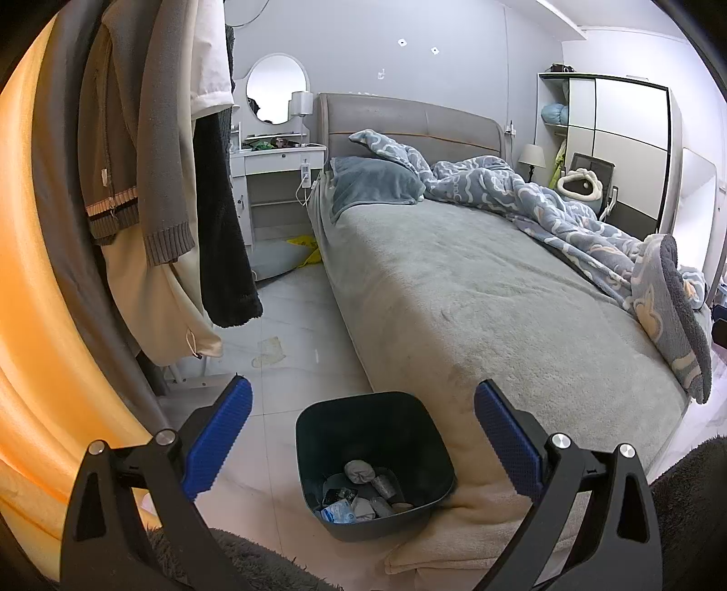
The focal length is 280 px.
camera range to the spot at pixel (536, 202) (centimetres) = 80.6
the spot at pixel (539, 150) vs the spot at pixel (415, 441) closest = spot at pixel (415, 441)
extra camera distance the spot at pixel (335, 316) compared to the spot at pixel (190, 180) (centimetres) = 79.8
range the spot at pixel (493, 338) to the spot at pixel (539, 150) (centimetres) = 258.3
depth of the spot at pixel (391, 428) (centimetres) = 51.5
d(the spot at pixel (536, 202), the spot at pixel (335, 316)) (centimetres) = 91.8
lens-to-spot at pixel (493, 338) distance (centimetres) = 36.5
